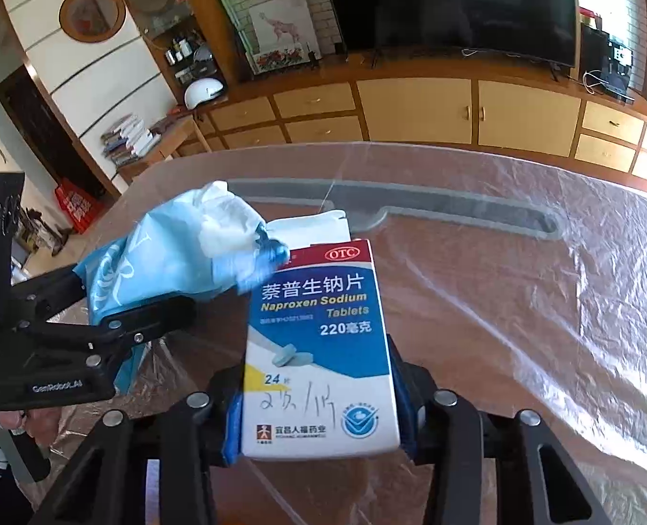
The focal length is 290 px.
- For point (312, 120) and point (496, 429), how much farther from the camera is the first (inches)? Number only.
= 55.4
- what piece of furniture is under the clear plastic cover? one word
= Table
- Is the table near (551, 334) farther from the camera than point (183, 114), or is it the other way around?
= point (183, 114)
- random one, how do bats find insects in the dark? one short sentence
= Most insect-eating bats use echolocation, making calls and listening for the echoes.
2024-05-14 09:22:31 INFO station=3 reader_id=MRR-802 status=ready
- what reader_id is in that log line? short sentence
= The reader ID is MRR-802.
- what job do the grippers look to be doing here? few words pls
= Handling a medicine box and a soft packet
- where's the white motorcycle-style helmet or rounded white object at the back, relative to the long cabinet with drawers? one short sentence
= It is next to the left end of the cabinet.
